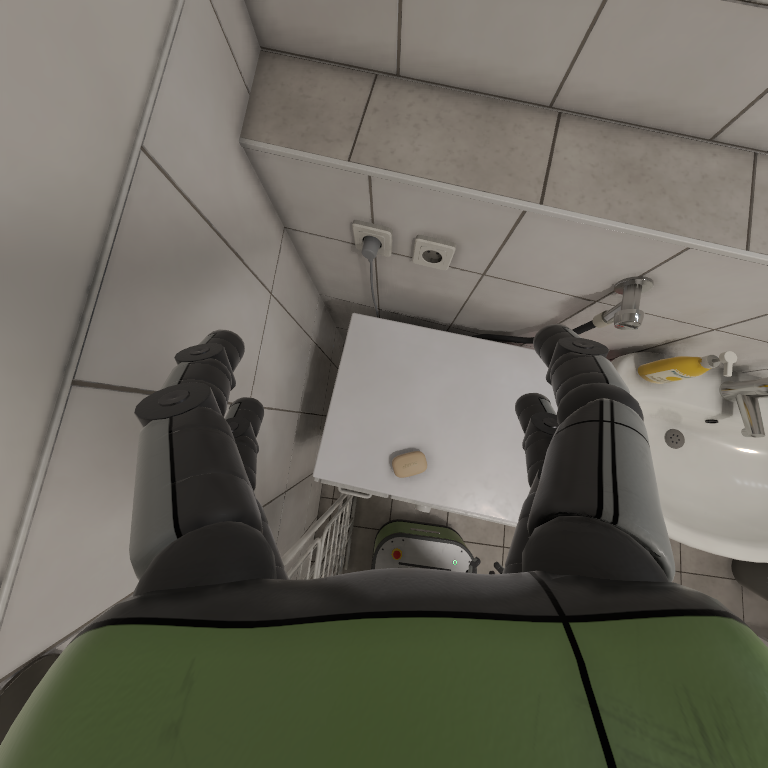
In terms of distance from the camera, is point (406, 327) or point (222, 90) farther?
point (406, 327)

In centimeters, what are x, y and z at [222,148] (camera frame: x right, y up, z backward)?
(-23.7, 34.5, -40.2)

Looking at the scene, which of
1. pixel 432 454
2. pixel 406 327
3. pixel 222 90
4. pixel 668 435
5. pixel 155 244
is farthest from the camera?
pixel 668 435

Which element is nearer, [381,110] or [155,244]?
[155,244]

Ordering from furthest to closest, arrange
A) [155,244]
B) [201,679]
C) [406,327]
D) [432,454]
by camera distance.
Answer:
[406,327] > [432,454] > [155,244] > [201,679]

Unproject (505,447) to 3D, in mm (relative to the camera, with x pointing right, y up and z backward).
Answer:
(308, -161, -696)

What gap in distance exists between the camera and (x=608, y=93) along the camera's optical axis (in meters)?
0.403

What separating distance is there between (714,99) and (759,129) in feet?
0.301

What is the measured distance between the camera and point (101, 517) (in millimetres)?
292

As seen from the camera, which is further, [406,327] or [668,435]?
[668,435]

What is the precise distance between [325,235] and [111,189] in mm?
405

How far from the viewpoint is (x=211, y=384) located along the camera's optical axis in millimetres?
85

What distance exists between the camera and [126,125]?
0.270 metres

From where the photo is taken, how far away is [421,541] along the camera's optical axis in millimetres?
1210

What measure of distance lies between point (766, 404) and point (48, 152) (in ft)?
4.488

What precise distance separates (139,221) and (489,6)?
1.672ft

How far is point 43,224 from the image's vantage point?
0.218m

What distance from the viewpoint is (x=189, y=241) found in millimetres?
363

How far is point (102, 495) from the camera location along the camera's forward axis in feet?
0.951

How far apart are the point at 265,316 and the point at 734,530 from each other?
127.9 centimetres

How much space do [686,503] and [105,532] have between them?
1244 millimetres

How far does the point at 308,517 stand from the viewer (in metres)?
1.196

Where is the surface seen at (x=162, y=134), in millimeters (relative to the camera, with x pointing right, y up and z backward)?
(-248, 279, -307)
